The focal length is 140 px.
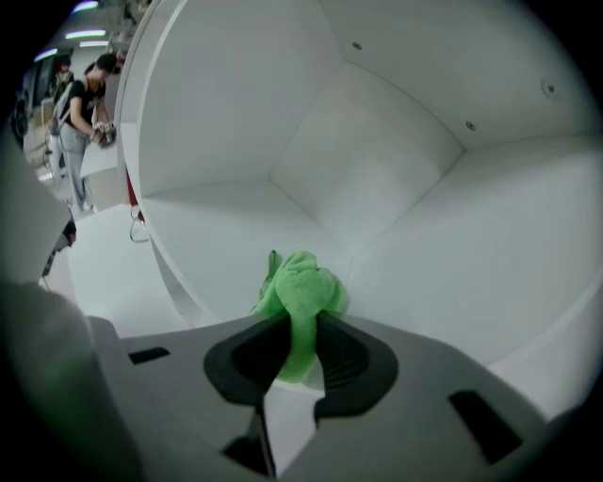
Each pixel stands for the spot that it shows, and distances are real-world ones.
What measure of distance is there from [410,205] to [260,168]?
0.287 m

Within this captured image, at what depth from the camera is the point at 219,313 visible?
102 mm

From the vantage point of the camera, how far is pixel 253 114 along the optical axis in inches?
5.76

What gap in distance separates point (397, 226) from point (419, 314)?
0.562 feet

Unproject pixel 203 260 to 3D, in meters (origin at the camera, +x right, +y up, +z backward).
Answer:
(-0.096, -0.019, -0.121)

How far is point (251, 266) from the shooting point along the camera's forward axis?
0.491 feet

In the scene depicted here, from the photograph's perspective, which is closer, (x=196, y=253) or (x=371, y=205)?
(x=196, y=253)

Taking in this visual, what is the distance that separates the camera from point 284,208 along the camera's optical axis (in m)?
0.263

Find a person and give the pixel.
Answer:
[89,86]

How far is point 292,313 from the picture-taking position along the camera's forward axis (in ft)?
0.329

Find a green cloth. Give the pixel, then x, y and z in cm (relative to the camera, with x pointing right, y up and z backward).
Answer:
[301,293], at (-0.1, -4.0, -10.4)

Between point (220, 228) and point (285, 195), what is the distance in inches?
6.96

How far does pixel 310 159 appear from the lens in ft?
0.824

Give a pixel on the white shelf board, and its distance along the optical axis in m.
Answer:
(218,227), 0.153 m

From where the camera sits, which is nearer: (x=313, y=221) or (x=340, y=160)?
(x=340, y=160)

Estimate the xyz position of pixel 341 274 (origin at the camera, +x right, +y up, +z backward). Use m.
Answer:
(0.065, -0.058, -0.234)

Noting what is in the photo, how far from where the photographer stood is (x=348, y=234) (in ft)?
0.928

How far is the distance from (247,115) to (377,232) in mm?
284

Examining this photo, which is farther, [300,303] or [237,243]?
[237,243]

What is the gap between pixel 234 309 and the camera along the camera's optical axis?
0.111 meters
